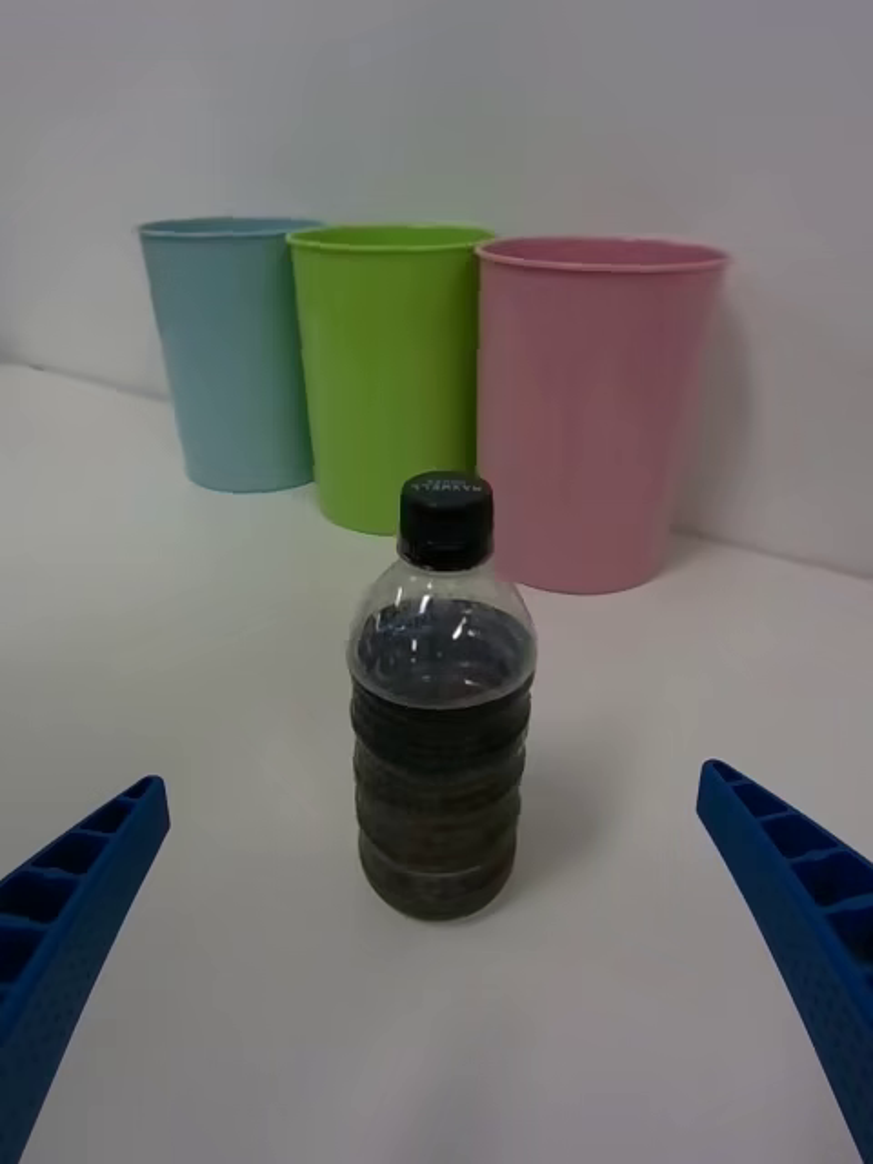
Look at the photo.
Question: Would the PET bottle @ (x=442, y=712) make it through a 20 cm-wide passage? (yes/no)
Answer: Yes.

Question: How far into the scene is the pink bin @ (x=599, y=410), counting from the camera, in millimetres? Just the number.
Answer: 455

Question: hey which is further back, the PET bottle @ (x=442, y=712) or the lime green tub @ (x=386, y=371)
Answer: lime green tub

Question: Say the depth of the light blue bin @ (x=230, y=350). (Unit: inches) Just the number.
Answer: 23.9

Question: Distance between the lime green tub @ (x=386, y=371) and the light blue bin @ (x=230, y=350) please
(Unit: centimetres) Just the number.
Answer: 16.2

